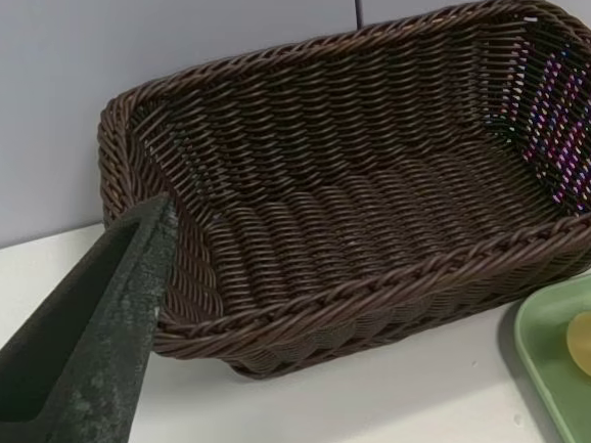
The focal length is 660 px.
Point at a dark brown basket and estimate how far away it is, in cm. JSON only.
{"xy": [410, 163], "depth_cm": 47.5}
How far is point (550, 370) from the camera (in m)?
0.368
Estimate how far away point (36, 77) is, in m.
0.384
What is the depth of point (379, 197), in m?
0.454
